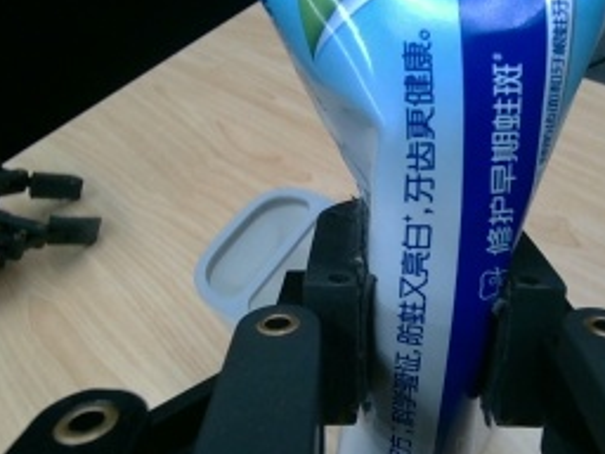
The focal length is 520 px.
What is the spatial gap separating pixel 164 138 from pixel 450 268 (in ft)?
1.623

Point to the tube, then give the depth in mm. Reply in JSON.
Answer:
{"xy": [438, 157], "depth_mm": 66}

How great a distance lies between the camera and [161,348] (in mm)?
374

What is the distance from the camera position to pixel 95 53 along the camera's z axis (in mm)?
790

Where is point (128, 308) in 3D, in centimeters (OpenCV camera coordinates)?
(-12.8, 6.1, 40.5)

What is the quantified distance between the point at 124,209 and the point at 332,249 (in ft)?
1.391

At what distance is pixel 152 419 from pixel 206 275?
19.3 centimetres

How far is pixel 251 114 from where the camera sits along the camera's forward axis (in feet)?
1.714

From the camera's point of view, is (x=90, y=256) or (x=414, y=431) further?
(x=90, y=256)

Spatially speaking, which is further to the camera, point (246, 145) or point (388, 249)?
point (246, 145)

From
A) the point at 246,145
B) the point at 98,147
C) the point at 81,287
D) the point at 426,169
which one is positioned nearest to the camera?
the point at 426,169

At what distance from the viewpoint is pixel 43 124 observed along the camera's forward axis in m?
0.811

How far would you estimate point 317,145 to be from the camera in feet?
1.542

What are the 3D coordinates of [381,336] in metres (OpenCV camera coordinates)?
(0.013, 0.018, 0.082)

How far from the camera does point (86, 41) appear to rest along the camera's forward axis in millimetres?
774

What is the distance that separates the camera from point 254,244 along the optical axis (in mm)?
278

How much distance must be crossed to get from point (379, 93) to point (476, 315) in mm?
37

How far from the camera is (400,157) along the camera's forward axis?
0.221ft
